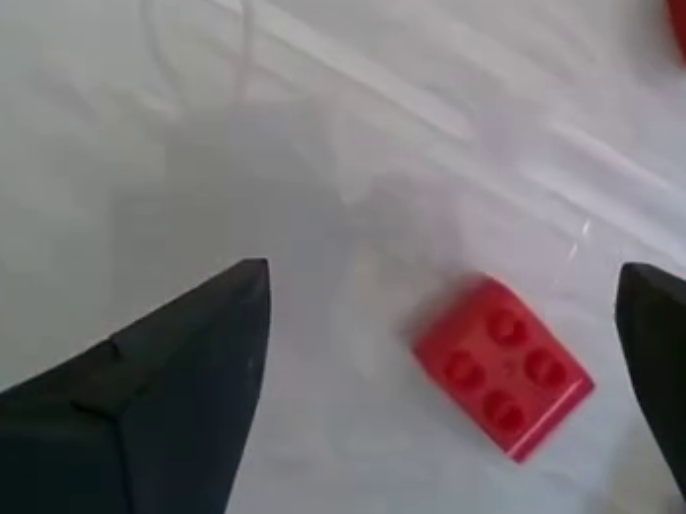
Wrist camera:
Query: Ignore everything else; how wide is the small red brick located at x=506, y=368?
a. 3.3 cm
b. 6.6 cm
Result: a
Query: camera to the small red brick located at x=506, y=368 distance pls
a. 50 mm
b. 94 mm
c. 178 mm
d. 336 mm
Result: c
